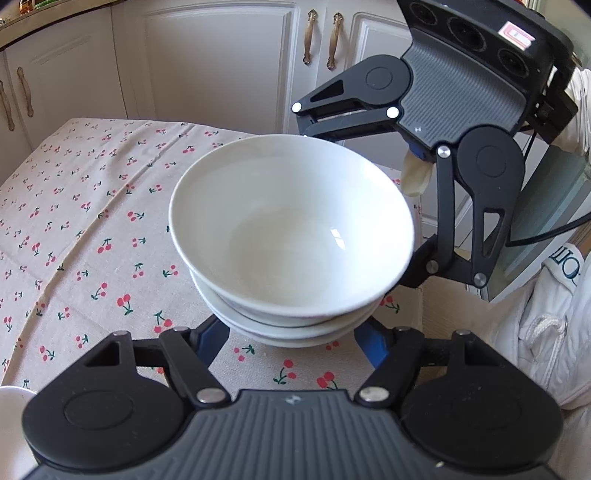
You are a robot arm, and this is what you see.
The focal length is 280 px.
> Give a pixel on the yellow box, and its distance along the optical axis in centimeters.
I can't find the yellow box in this picture.
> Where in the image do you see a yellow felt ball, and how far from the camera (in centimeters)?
I can't see the yellow felt ball here.
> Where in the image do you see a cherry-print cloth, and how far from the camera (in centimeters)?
[91, 222], 21.5 cm
